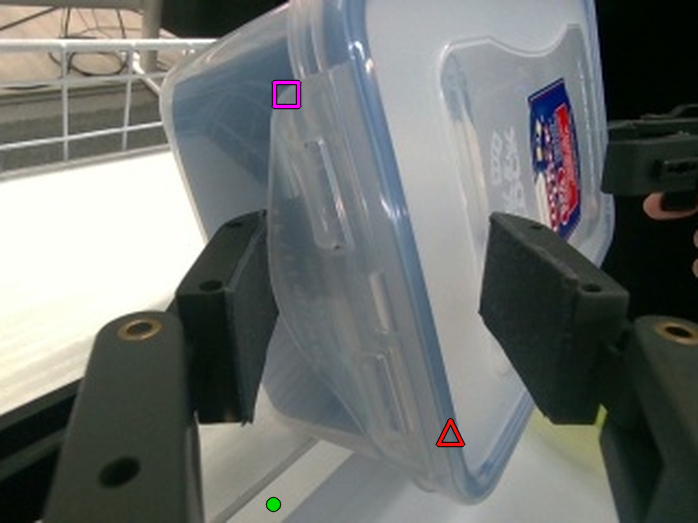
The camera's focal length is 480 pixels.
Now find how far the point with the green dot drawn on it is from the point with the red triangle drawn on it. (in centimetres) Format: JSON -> {"value_cm": 21.8}
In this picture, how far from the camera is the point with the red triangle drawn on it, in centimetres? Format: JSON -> {"value_cm": 14.1}
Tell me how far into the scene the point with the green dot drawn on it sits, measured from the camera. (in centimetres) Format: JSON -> {"value_cm": 31.1}
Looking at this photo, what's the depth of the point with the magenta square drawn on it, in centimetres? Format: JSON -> {"value_cm": 11.7}
